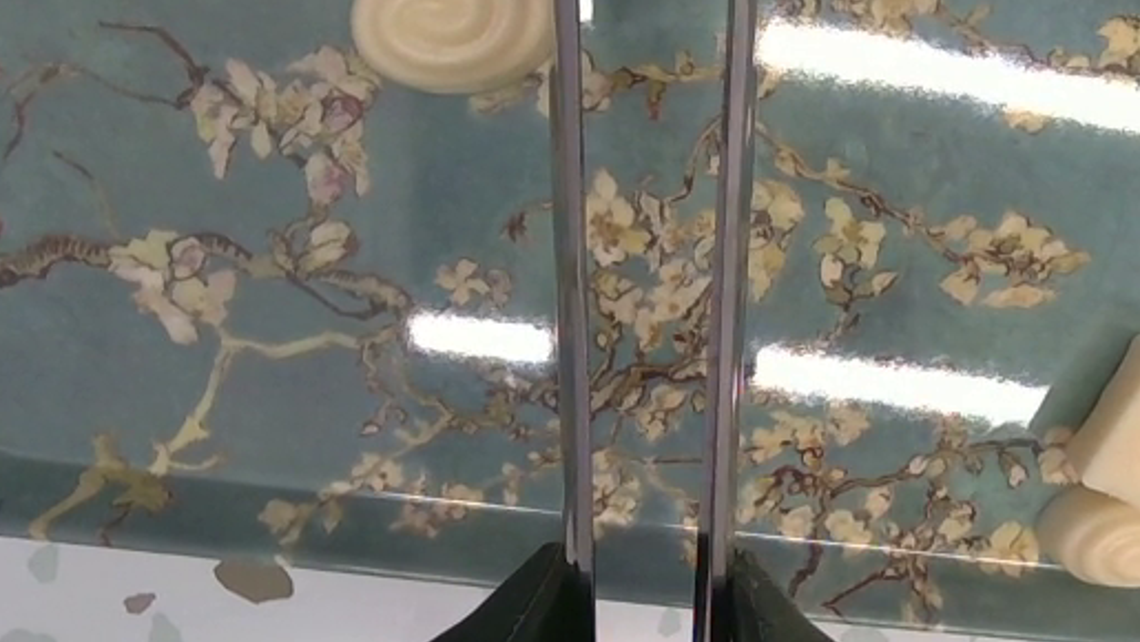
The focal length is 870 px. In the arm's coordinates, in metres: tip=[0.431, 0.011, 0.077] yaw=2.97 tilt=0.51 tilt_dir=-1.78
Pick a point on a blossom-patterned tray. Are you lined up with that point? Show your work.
Blossom-patterned tray: pixel (1074, 118)
Going straight down, the gripper lands at: (653, 447)
Error right in the image ~ 0.087 m
Error up in the image ~ 0.074 m
Image right, in the arm's axes = (cos(yaw), sin(yaw)) = (cos(2.97), sin(2.97)) = (-0.985, 0.171)
Image up, in the arm's axes = (-sin(yaw), cos(yaw)) = (-0.171, -0.985)
Move = error right * image right + error up * image up = 0.087 * (-0.985, 0.171) + 0.074 * (-0.171, -0.985) = (-0.098, -0.058) m
New position = tip + move = (0.431, 0.011) + (-0.098, -0.058) = (0.333, -0.047) m
Distance to move = sqrt((-0.098)**2 + (-0.058)**2) = 0.114 m
Lined up (within 0.02 m)? 0.114 >= 0.02, so no
